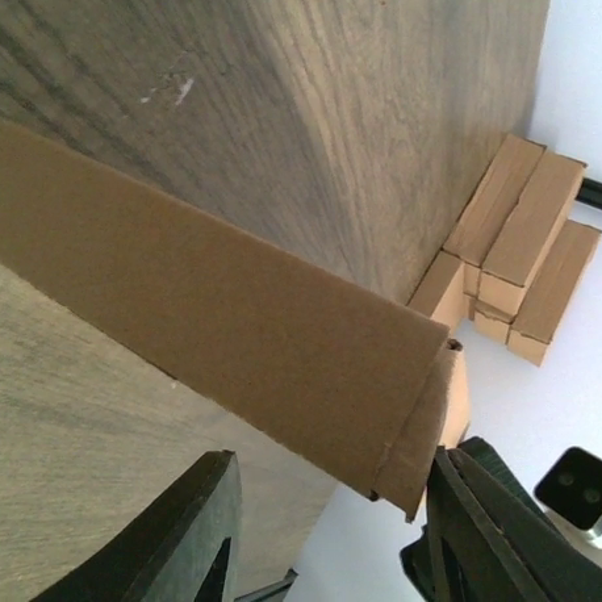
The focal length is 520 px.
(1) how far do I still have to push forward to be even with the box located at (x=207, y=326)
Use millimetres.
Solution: 14 millimetres more.
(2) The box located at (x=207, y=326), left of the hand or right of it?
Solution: Left, that's it.
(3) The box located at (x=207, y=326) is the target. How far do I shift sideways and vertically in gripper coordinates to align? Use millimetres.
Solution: You'd move 24 millimetres to the left and 24 millimetres up.
